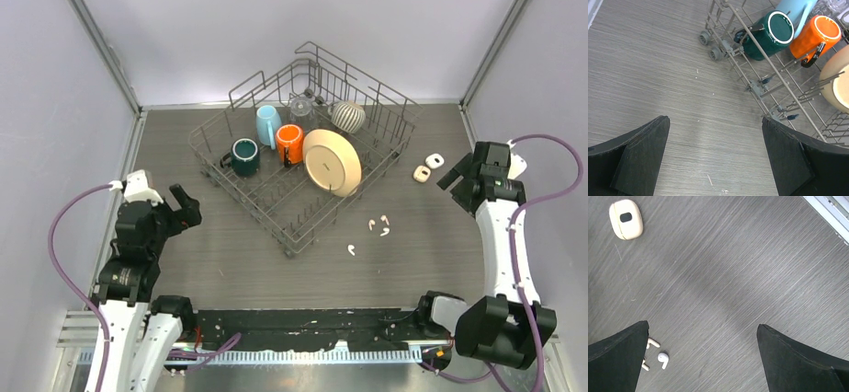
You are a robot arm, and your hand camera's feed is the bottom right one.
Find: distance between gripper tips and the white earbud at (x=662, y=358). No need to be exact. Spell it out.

Twenty-one centimetres.

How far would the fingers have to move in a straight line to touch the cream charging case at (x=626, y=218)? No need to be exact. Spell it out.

Twenty-two centimetres.

